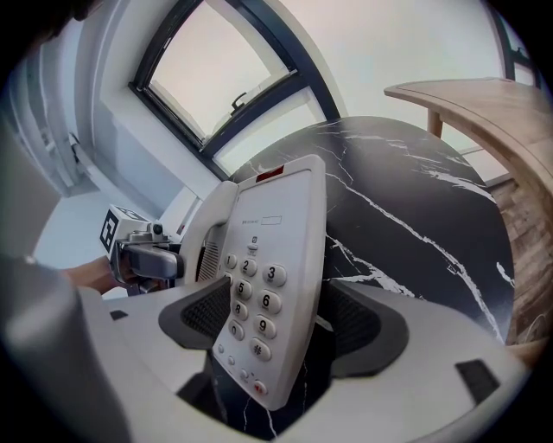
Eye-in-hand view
nearer of pixel 340,270 and the keypad at 262,303	The keypad at 262,303.
depth gap pixel 373,180 vs pixel 289,333	7.3 centimeters.
pixel 310,256 camera depth	7.3 centimeters.
pixel 302,161 camera depth	9.9 centimeters.
closer: pixel 314,130 or pixel 351,125	Pixel 351,125.
pixel 314,130 ↔ the keypad at 262,303 distance	42.4 centimeters.
